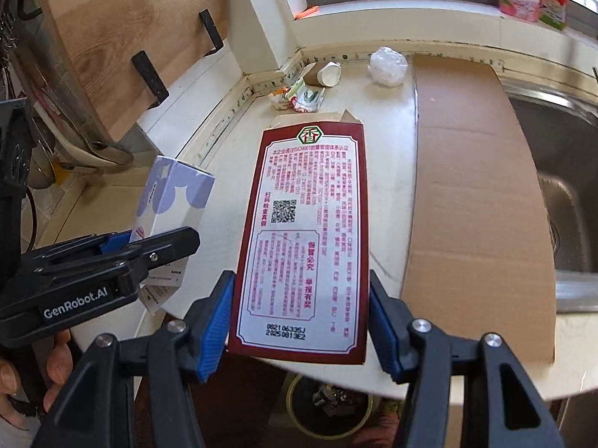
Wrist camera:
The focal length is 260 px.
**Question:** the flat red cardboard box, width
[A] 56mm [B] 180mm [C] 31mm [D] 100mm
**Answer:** A

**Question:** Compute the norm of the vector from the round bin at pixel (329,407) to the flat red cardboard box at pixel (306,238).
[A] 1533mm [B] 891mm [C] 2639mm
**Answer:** B

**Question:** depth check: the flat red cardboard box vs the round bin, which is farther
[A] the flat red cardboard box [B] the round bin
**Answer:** B

